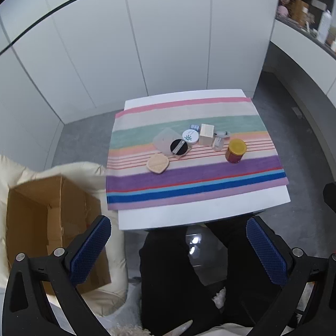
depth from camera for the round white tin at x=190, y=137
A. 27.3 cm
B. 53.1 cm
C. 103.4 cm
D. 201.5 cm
B
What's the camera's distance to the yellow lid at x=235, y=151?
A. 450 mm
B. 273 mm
A
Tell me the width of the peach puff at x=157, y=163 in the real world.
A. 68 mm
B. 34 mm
A
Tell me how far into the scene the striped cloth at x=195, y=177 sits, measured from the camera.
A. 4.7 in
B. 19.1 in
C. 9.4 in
B
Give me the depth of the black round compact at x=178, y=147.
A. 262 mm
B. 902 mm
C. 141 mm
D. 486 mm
D
